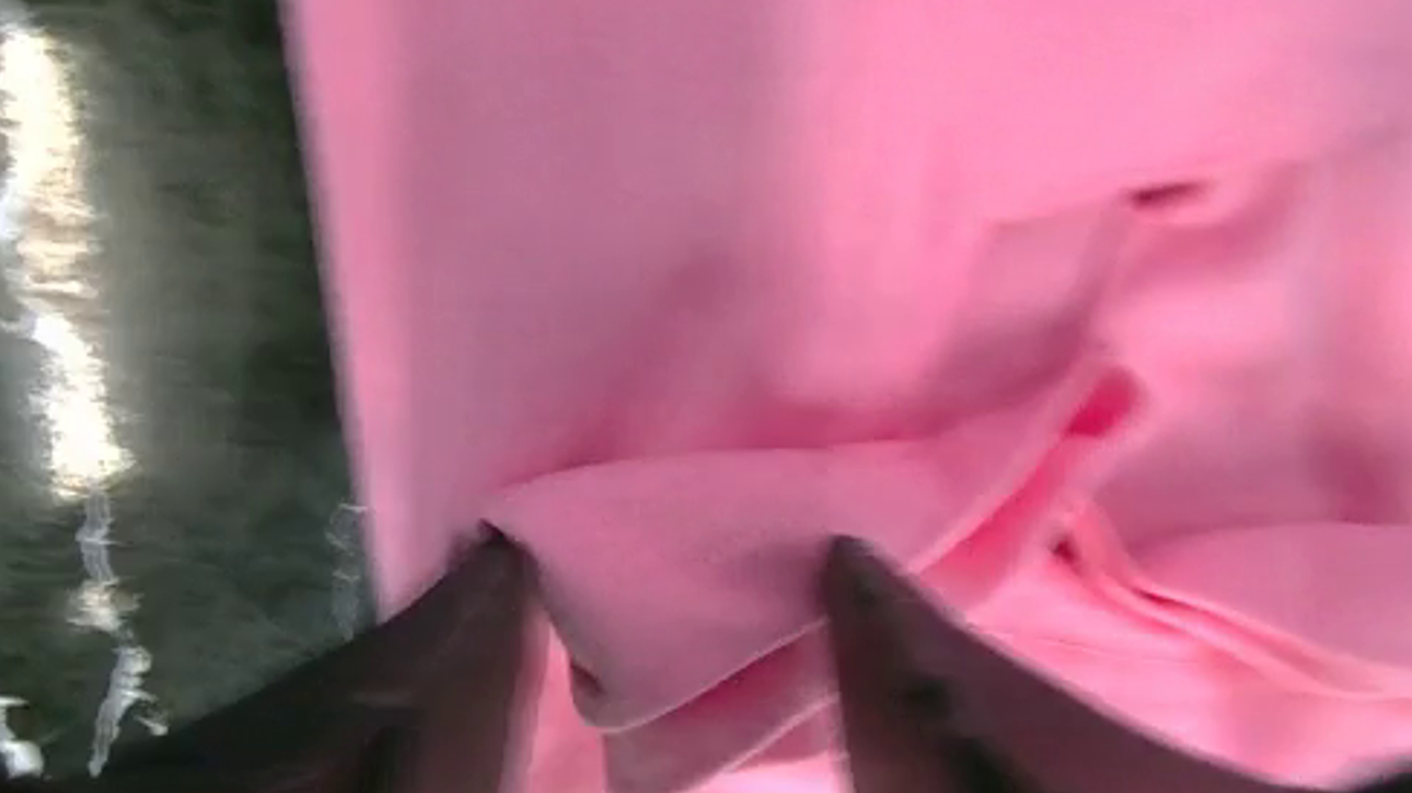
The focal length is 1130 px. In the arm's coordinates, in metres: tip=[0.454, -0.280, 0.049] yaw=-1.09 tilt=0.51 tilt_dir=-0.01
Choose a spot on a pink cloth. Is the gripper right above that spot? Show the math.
Pink cloth: at (1025, 149)
Where the gripper would land: (678, 559)
Offset right in the picture ≈ 0.056 m
Offset up in the picture ≈ 0.049 m
Picture right, in the arm's axes = (cos(yaw), sin(yaw)) = (cos(-1.09), sin(-1.09)) = (0.462, -0.887)
Picture up, in the arm's axes = (-sin(yaw), cos(yaw)) = (0.887, 0.462)
Move = offset right · picture right + offset up · picture up = 0.056 · (0.462, -0.887) + 0.049 · (0.887, 0.462) = (0.069, -0.027) m
New position = tip + move = (0.454, -0.280) + (0.069, -0.027) = (0.523, -0.307) m
Distance to move = √(0.069² + (-0.027)²) = 0.074 m
Lined up (within 0.02 m)? 0.074 ≥ 0.02, so no
